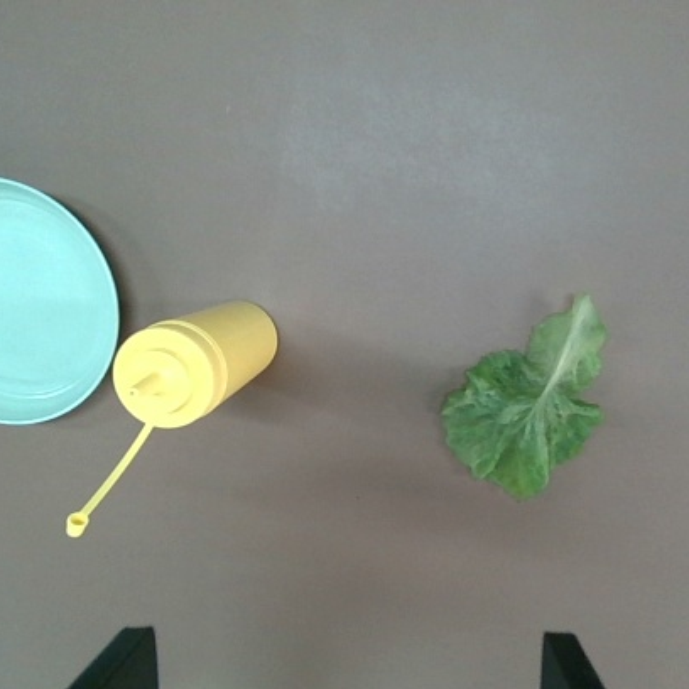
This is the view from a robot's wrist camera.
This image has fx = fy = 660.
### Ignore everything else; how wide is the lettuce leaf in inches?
4.1 inches

